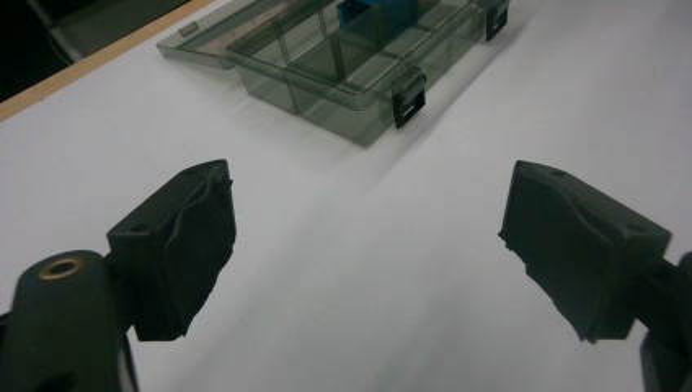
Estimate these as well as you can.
3D distance between the spot at column 33, row 30 and the spot at column 322, row 258 = 1.742 m.
the spot at column 322, row 258 depth from viewpoint = 0.181 m.
the spot at column 33, row 30 distance to camera = 1.314 m.
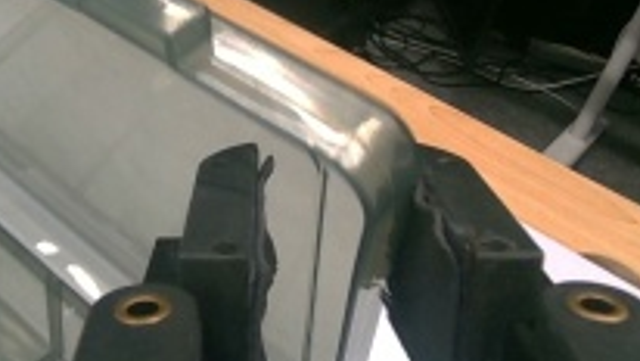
3D distance between the spot at column 601, row 138 and the spot at column 495, row 57 = 0.342 m.
the spot at column 601, row 138 depth from viewpoint = 1.732 m.
the spot at column 374, row 26 distance to camera = 1.892 m.
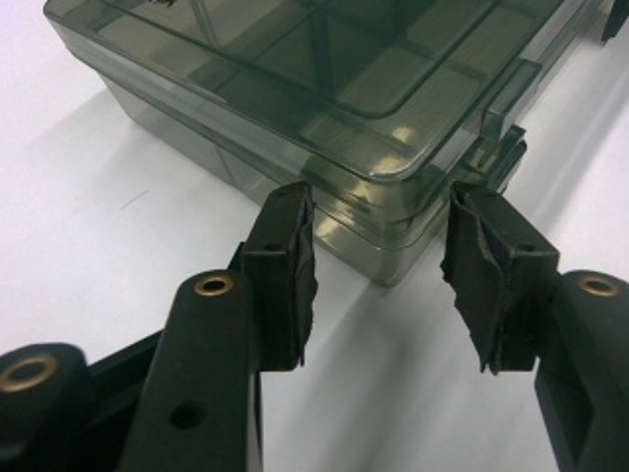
3D distance between the spot at column 136, row 109 and the spot at column 93, row 144 = 0.028 m.
the spot at column 284, row 431 depth from viewpoint = 0.111 m.
the spot at column 514, row 341 distance to camera = 0.072 m.
